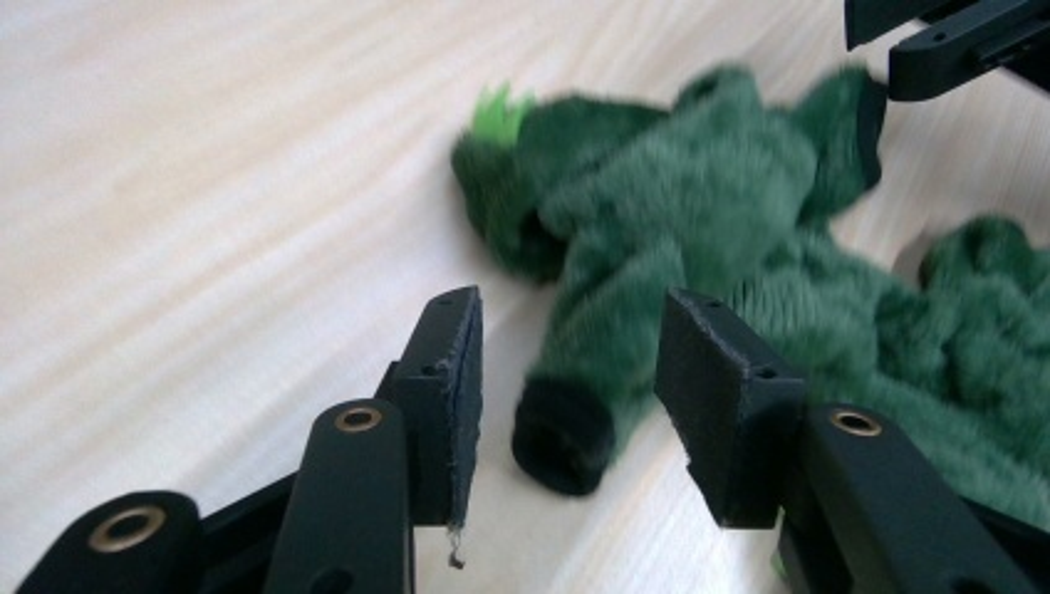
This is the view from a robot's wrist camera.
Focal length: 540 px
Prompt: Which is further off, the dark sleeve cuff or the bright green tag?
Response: The bright green tag, I'd say.

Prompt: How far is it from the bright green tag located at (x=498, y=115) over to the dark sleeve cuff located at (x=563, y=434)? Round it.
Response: approx 0.15 metres

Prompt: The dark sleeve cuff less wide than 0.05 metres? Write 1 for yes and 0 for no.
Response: 1

